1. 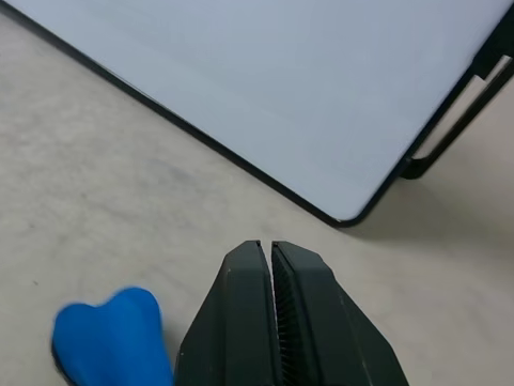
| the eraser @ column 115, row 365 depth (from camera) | 13 cm. |
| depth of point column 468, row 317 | 21 cm. |
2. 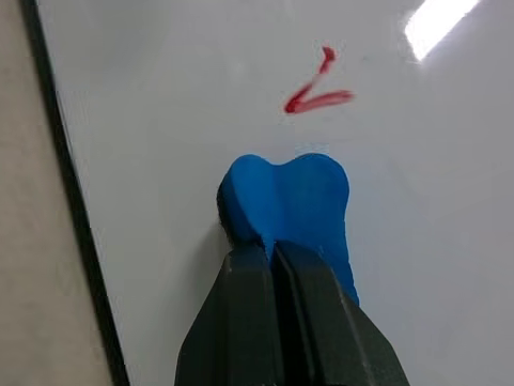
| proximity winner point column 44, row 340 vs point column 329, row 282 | Point column 329, row 282. |
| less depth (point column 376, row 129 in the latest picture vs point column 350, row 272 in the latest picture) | Point column 350, row 272 in the latest picture. |
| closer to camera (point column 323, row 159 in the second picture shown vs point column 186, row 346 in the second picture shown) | Point column 186, row 346 in the second picture shown. |
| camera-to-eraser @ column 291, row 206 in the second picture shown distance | 12 cm. |
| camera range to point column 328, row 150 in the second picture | 14 cm. |
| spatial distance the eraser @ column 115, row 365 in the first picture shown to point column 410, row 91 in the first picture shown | 16 cm. |
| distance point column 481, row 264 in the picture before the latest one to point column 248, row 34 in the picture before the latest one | 17 cm. |
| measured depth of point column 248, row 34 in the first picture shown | 21 cm. |
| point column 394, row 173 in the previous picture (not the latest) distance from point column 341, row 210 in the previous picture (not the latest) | 3 cm. |
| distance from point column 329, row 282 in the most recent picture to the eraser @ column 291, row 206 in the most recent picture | 5 cm. |
